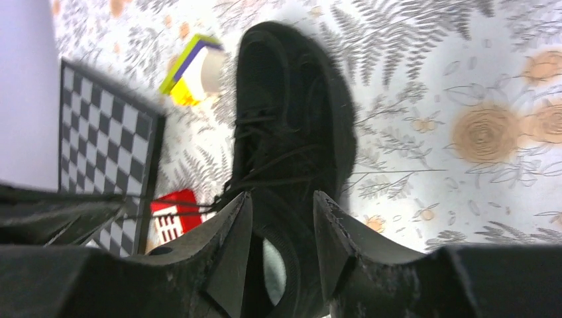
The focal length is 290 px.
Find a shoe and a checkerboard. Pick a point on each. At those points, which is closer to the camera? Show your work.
Shoe: pixel (295, 142), depth: about 22.2 cm
Checkerboard: pixel (112, 125), depth: about 46.5 cm
Compare the depths: 22.2 < 46.5
Closer to the camera: shoe
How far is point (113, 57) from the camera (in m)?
0.476
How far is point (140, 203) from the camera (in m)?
0.449
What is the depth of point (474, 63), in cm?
21.3
